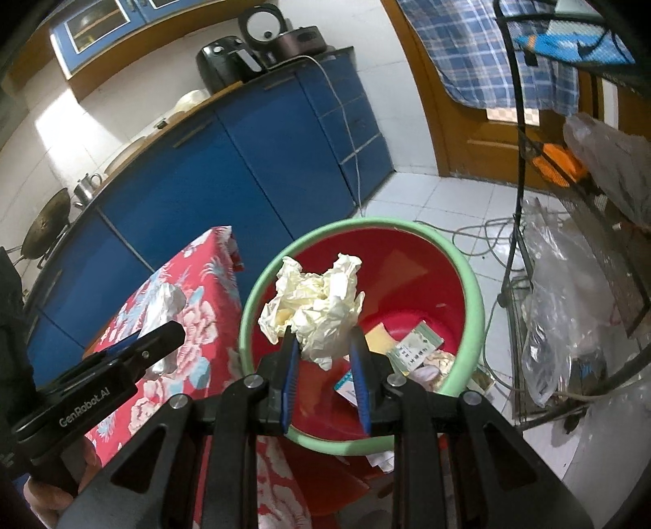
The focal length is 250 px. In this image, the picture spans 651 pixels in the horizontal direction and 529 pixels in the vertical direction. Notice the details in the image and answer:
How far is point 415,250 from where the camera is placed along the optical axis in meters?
0.266

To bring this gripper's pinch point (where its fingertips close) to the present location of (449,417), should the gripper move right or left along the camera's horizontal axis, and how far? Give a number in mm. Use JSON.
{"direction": "right", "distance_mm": 39}

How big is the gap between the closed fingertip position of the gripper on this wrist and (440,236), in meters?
0.152

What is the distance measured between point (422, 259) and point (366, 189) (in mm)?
1055

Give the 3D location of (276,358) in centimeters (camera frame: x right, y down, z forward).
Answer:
(-1.9, 3.6, 9.5)

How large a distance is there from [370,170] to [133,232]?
3.612 ft

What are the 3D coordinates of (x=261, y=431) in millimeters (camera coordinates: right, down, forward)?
(-19, 50, 64)

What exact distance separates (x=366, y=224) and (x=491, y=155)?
106.8 cm

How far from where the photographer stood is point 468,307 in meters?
0.158

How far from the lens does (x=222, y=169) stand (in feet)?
2.373

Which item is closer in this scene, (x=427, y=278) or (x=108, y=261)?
(x=427, y=278)

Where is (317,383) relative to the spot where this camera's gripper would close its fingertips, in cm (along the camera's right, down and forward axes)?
(-1.0, 14.3, 23.8)

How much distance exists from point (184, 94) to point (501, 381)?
1720 millimetres

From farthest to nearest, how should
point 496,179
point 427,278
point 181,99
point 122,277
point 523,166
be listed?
point 496,179 → point 181,99 → point 122,277 → point 523,166 → point 427,278

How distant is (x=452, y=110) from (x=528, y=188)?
0.518 meters

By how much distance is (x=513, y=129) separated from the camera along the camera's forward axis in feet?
2.328

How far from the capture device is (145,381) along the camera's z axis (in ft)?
0.788

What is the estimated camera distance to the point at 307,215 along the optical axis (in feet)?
3.374

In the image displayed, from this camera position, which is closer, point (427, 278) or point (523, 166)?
point (427, 278)

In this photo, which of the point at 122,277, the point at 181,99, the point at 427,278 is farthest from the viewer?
the point at 181,99

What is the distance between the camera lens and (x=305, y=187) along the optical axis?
98.0 cm

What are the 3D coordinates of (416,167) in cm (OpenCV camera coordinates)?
(52.4, -57.8, 125.0)

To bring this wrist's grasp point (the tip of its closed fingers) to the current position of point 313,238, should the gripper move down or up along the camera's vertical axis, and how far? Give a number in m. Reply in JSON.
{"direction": "up", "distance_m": 0.075}

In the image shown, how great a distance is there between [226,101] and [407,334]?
2.776ft

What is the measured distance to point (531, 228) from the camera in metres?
0.382

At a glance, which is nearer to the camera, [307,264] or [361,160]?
[307,264]

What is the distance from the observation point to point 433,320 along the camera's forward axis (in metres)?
0.389
